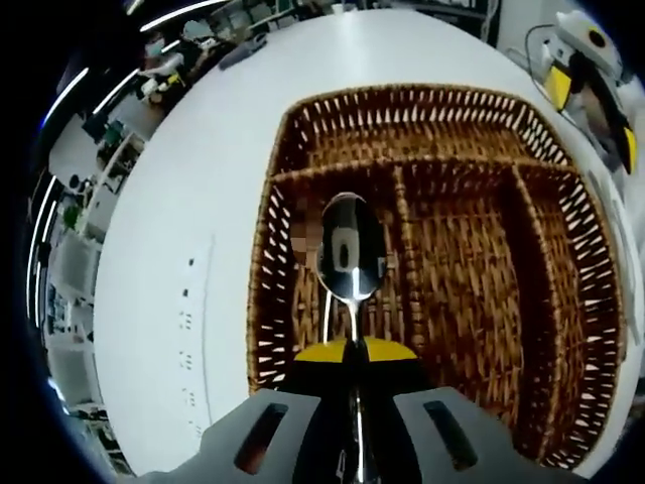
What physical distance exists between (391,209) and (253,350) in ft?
0.43

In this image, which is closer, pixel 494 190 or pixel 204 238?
pixel 494 190

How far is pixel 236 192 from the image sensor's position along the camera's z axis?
0.20 m

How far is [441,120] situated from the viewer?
0.563 ft

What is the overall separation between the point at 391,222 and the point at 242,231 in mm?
132

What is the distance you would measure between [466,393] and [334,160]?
0.21 m

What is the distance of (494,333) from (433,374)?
0.05 meters

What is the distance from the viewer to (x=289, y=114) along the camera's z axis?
16.0 cm

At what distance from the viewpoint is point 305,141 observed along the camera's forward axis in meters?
0.19

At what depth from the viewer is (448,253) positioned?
134 millimetres

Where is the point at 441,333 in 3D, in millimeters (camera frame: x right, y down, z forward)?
(63, 54, 119)

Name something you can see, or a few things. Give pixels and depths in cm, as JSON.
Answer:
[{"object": "large round white table", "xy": [171, 222], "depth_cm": 22.1}, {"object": "brown wicker tray", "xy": [260, 301], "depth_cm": 11.6}, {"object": "steel spoon", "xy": [351, 247], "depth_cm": 11.5}]

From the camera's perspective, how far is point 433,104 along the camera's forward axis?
6.14 inches

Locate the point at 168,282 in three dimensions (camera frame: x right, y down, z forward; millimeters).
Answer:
(-205, 40, 187)

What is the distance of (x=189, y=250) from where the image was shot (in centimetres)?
19.3

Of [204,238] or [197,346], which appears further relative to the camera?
[204,238]

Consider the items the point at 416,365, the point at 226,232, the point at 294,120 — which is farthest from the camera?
the point at 226,232

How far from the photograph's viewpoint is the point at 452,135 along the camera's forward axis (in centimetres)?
16.6
